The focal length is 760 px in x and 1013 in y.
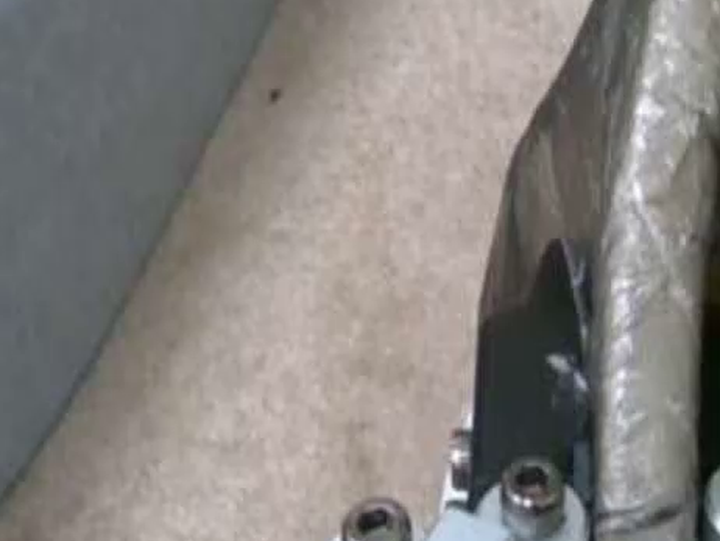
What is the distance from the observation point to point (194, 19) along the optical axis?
56.9cm

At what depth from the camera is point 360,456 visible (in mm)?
433

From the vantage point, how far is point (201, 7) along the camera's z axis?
1.890ft

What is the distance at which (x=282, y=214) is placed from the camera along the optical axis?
55.1 cm

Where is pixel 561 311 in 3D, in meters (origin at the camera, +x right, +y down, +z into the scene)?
(0.033, 0.005, 0.119)

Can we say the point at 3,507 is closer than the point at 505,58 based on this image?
Yes

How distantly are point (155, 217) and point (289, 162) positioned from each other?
96 mm

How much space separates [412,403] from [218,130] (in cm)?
25.4

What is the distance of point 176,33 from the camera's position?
555 millimetres

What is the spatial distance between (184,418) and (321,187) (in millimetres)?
156

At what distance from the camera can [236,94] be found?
2.057 feet

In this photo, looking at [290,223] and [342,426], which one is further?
[290,223]

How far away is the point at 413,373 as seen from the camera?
455 millimetres

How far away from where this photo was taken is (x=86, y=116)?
489 millimetres

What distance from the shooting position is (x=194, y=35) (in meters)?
0.571

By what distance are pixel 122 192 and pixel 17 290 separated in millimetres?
86

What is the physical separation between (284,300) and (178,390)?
0.076 m

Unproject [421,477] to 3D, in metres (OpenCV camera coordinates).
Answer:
(0.035, 0.085, 0.415)

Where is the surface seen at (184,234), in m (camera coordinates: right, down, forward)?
(-0.118, -0.018, 0.563)

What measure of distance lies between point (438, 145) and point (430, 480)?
208 mm
